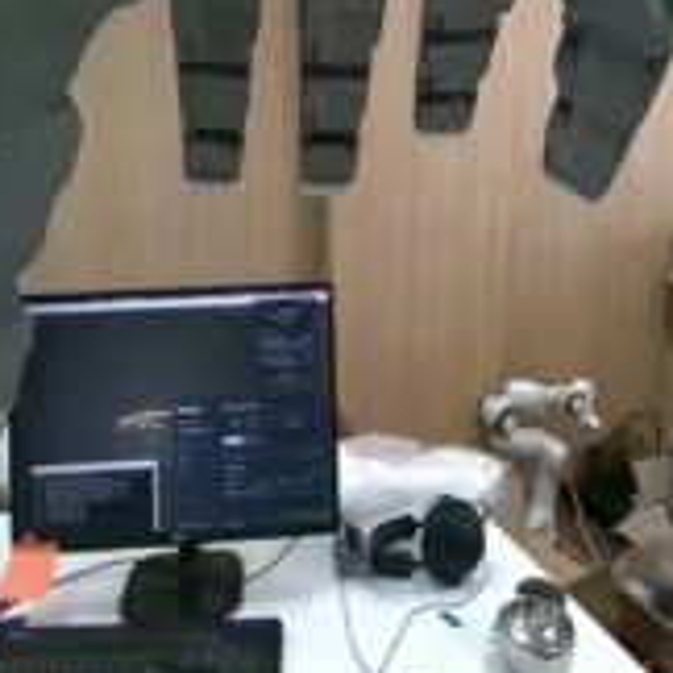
[request] The spot at <359, 297> — depth in m?
[reply] Maybe 2.55 meters.
[request] Which object lies further away from the lens, the spot at <600, 267> or the spot at <409, 504>?
[reply] The spot at <600, 267> is the more distant one.
[request] Ranking the spot at <479, 405> and the spot at <517, 658> by distance from the camera, which comes out farther?
[reply] the spot at <479, 405>
[request] What is the depth value of the spot at <276, 22> in m?
[reply] The camera is 2.51 meters from the spot at <276, 22>.
